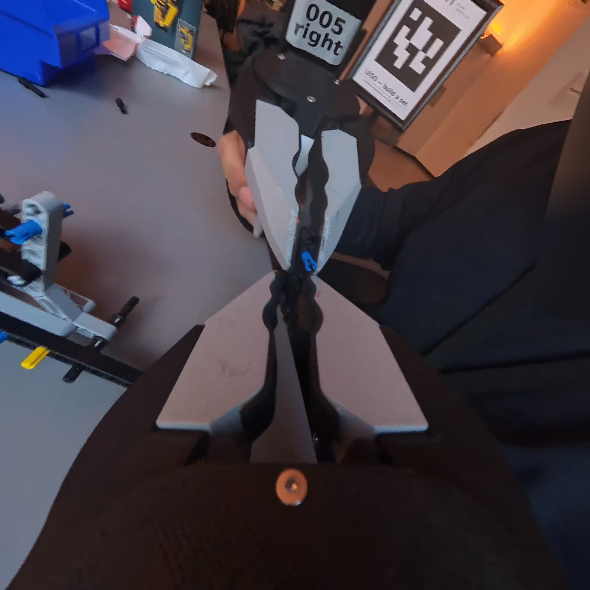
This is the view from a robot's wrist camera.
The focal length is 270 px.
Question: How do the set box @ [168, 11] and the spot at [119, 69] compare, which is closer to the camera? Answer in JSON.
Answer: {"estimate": "spot at [119, 69]"}

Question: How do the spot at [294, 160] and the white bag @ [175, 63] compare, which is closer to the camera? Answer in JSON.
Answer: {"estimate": "spot at [294, 160]"}

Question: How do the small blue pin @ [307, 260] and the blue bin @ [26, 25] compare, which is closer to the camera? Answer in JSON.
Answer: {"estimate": "small blue pin"}

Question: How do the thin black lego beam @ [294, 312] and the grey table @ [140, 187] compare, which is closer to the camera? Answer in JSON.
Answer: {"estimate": "thin black lego beam"}

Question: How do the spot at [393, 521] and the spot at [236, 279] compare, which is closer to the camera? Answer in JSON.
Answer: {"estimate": "spot at [393, 521]"}

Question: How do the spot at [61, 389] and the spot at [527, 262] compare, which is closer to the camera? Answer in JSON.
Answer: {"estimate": "spot at [61, 389]"}

